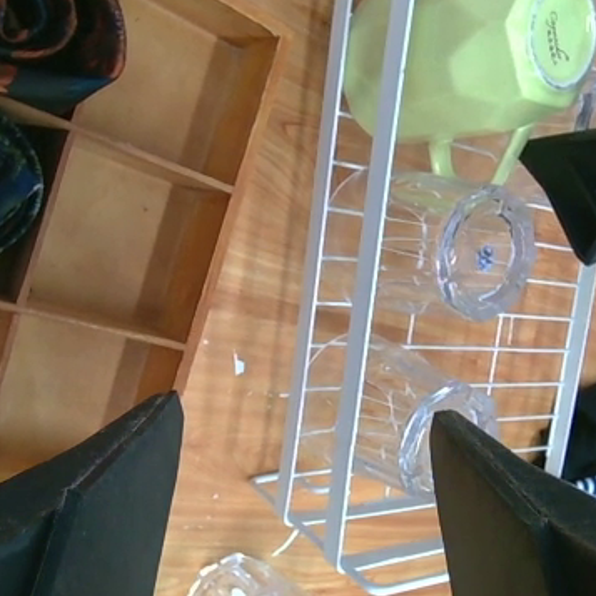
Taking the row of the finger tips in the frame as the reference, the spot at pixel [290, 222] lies above it.
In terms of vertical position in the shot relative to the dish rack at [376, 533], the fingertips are further up.
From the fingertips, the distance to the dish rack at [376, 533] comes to 0.38 m.
